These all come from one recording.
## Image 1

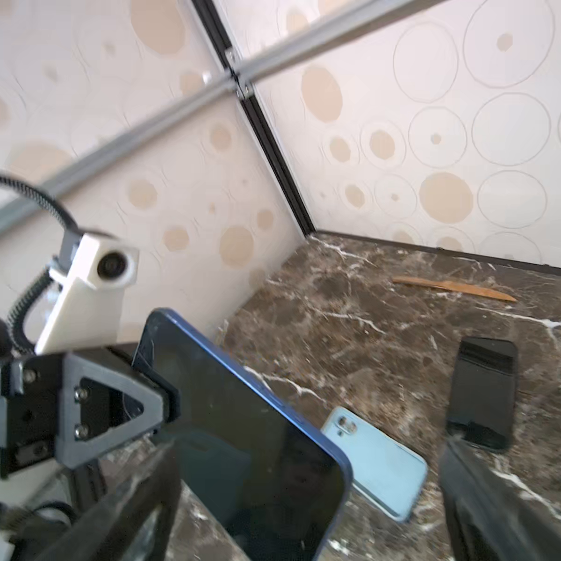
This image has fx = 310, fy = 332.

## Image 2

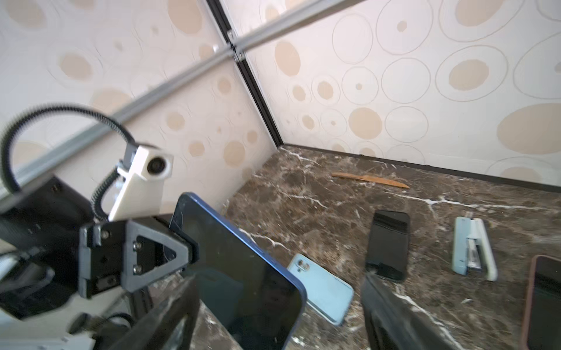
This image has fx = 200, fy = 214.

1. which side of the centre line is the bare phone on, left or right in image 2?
Right
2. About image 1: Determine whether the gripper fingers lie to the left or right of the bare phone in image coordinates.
Left
